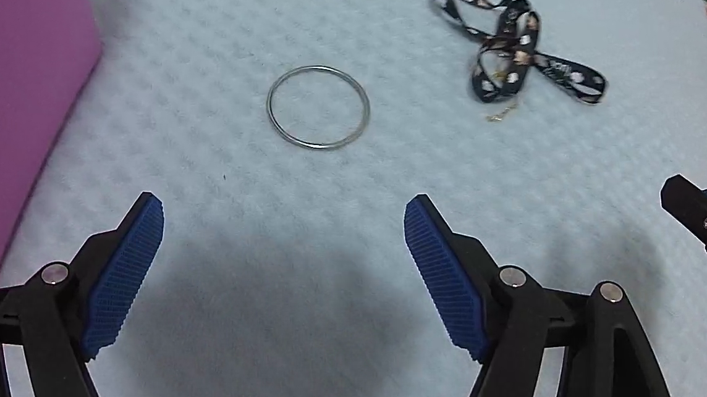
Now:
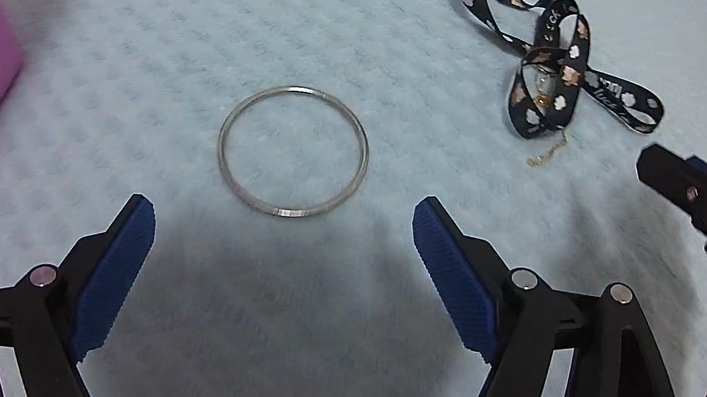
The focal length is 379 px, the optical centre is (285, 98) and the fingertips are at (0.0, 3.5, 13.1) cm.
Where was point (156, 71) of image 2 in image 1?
[216, 56]
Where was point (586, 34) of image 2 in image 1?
[536, 26]
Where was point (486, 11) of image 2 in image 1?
[455, 11]
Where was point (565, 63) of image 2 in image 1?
[517, 49]
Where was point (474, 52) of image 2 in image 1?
[446, 42]
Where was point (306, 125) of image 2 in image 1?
[325, 91]
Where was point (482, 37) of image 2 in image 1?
[453, 30]
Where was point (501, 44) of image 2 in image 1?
[468, 35]
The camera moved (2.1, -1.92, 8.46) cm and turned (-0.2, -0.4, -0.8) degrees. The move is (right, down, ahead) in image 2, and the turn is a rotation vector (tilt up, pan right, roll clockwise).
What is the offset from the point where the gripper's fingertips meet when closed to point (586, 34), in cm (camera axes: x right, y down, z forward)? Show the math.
In image 1: (536, 26)
Lens distortion: too large to triangulate
Depth ~ 20.2 cm
Right of the camera ~ 21.2 cm
Down from the camera ~ -4.5 cm
Offset = (right, down, depth) - fingertips = (21.2, -4.5, 20.2) - (0.0, 3.5, 13.1) = (21.2, -8.0, 7.1) cm
If I closed now, would that point be between the fingertips? no
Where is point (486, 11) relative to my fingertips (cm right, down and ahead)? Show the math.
In image 1: (455, 11)
Lens distortion: too large to triangulate
Depth ~ 22.9 cm
Right of the camera ~ 13.8 cm
Down from the camera ~ -6.0 cm
Offset = (right, down, depth) - fingertips = (13.8, -6.0, 22.9) - (0.0, 3.5, 13.1) = (13.8, -9.5, 9.8) cm
If I closed now, would that point be between the fingertips? no
